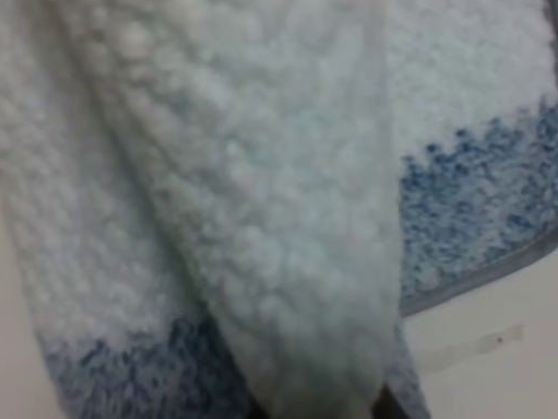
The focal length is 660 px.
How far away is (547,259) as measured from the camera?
22.7 centimetres

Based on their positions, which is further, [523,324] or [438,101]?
[523,324]

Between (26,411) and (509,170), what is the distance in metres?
0.163

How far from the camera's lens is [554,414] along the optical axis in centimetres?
24.6

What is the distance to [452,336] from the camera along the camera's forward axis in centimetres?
22.9

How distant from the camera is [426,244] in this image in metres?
0.193

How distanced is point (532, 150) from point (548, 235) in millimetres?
27

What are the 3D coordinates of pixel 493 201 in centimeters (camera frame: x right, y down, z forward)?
(6.3, -0.2, 19.4)

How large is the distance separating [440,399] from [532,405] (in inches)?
1.46

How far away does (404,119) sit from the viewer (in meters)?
0.186

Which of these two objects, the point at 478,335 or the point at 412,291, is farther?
the point at 478,335

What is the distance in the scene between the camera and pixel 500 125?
189mm

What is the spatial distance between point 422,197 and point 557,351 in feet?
0.311

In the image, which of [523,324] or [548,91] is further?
[523,324]

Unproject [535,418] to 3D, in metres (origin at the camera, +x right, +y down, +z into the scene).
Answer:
(0.096, 0.078, 0.245)

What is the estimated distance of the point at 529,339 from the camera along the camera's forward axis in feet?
0.770

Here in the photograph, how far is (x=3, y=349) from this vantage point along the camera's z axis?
7.93 inches

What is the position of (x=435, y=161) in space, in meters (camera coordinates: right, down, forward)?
(0.044, -0.014, 0.188)

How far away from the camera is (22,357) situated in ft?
0.666

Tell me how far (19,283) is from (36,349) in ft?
0.071

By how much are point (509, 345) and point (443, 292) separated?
0.174 ft
